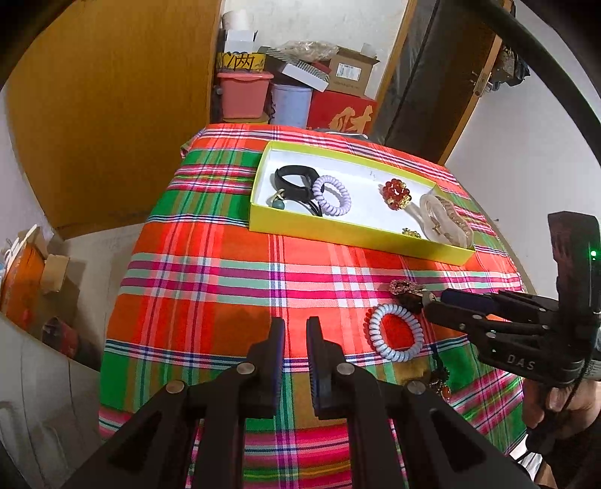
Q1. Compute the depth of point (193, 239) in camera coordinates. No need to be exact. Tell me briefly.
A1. The depth is 202 millimeters.

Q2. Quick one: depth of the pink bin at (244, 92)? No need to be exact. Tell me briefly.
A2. The pink bin at (244, 92) sits about 705 millimeters away.

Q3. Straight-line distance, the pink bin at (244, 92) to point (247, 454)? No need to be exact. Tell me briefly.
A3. Straight line: 1002 millimeters.

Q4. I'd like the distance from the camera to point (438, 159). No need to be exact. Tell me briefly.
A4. Approximately 1049 millimeters.

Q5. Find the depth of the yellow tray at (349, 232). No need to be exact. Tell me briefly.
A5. About 217 millimeters.

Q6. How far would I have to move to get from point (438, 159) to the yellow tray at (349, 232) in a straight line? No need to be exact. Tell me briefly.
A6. It's about 1259 millimeters.

